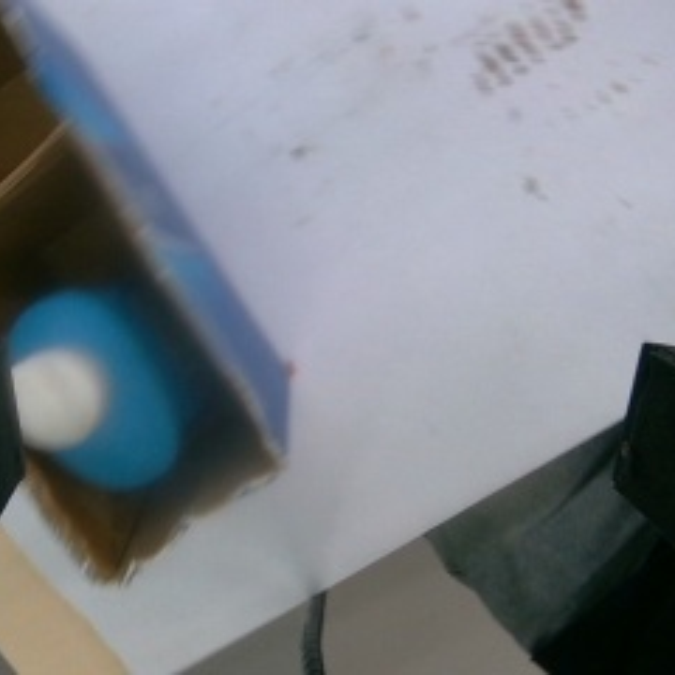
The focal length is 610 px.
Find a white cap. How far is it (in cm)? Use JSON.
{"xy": [60, 383], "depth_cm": 20.1}
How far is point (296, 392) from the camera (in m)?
0.398
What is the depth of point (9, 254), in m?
0.326
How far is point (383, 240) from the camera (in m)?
0.381
